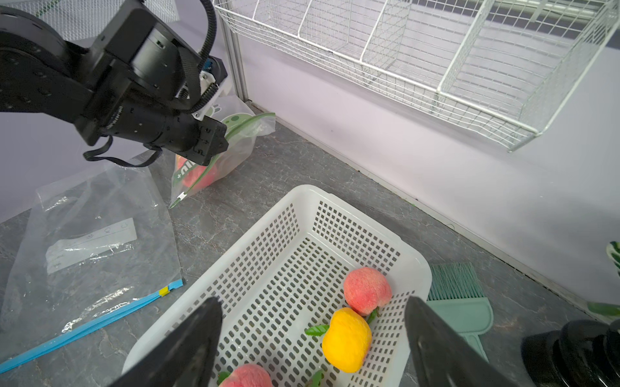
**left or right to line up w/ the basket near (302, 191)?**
left

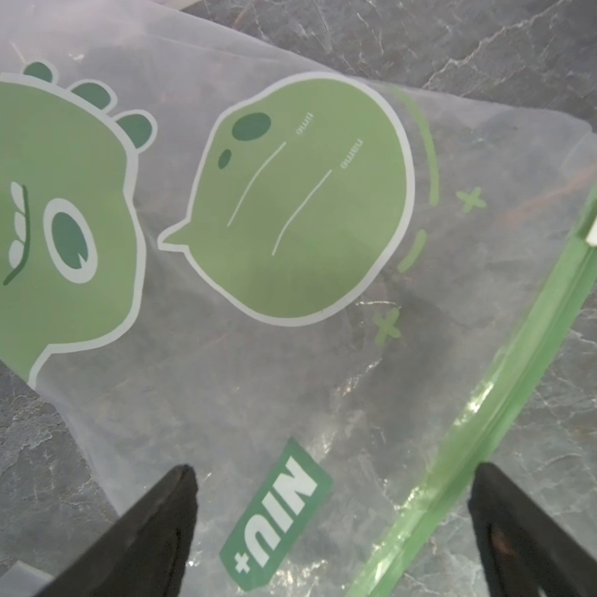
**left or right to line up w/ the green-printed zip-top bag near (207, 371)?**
left

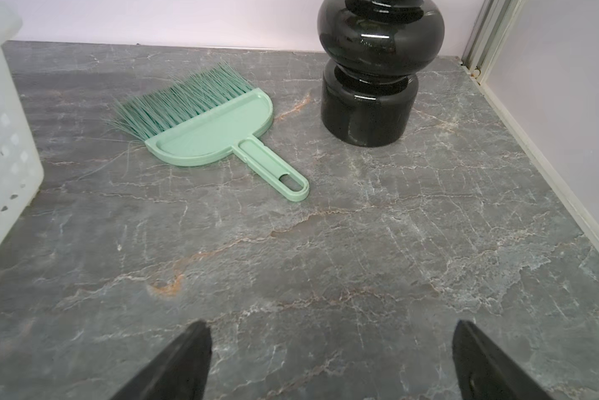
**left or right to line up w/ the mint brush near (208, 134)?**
left

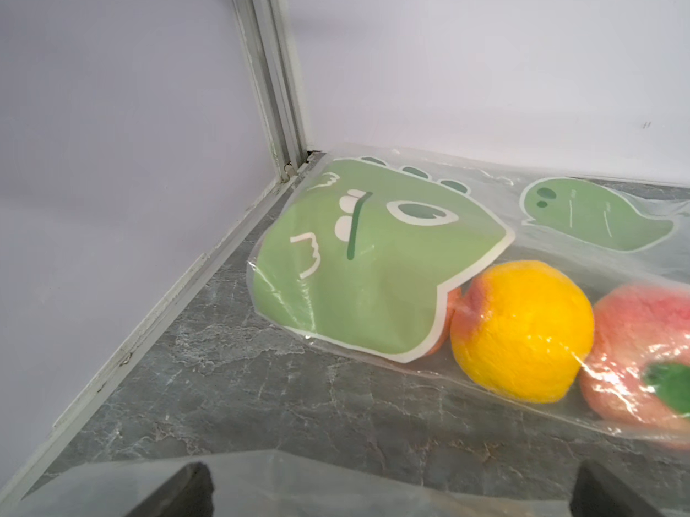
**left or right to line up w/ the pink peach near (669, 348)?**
right

